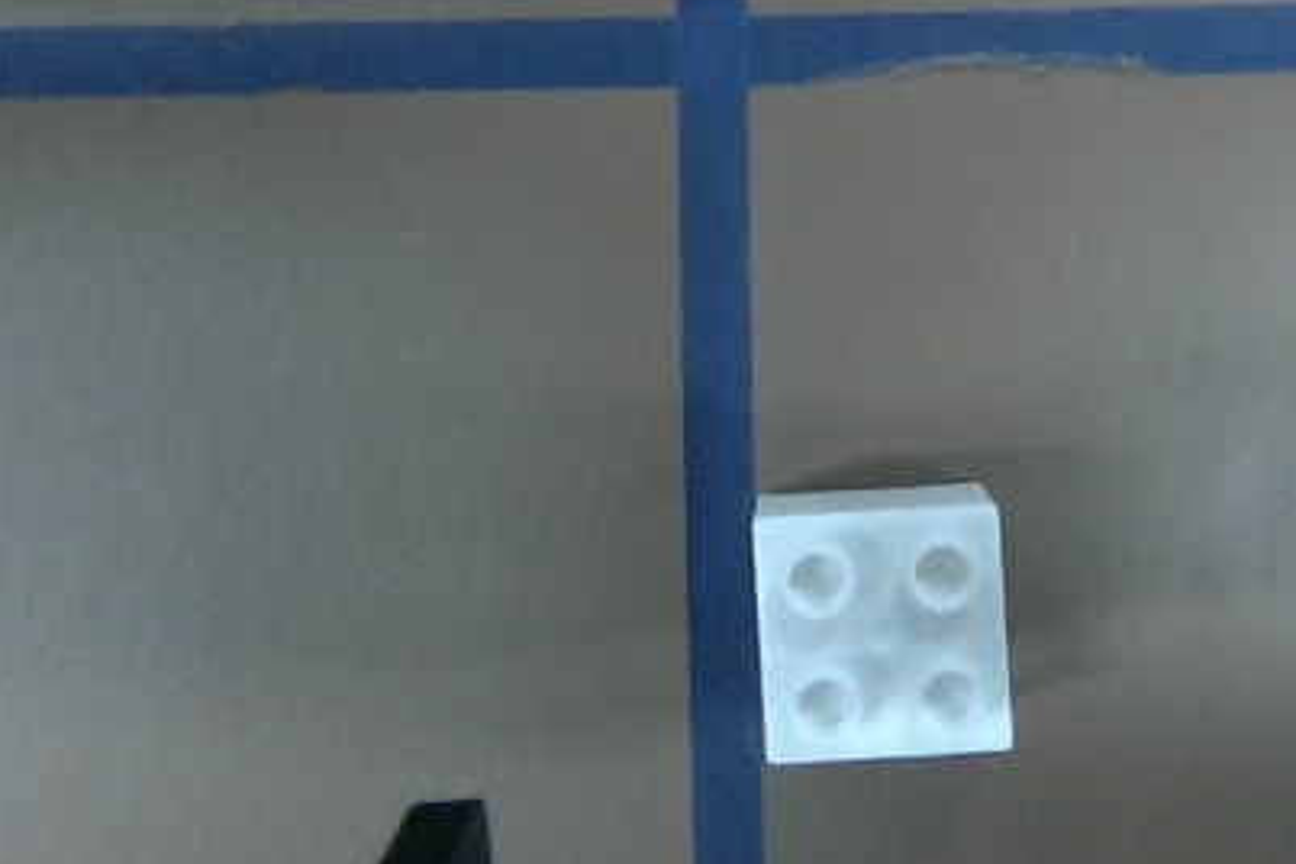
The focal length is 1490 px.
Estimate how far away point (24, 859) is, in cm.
21.9
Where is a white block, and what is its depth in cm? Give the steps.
Position in the image: (881, 588)
Edges: (874, 493), (890, 757)
Apparent size = √((890 − 874)² + (757 − 493)²) = 264 px
True size ≈ 3.4 cm
Depth = focal length × true size / apparent size = 1490 × 3.4 / 264 = 19.2 cm
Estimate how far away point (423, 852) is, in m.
0.133
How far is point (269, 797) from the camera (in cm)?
21.7
